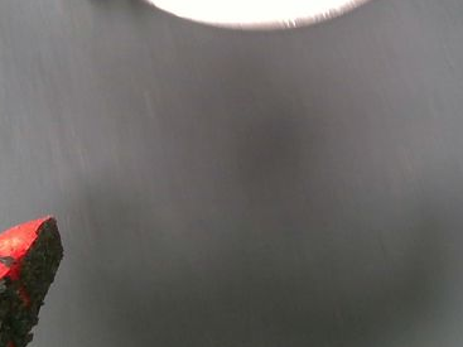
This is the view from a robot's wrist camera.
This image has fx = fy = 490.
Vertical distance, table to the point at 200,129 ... 0 cm
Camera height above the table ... 15 cm
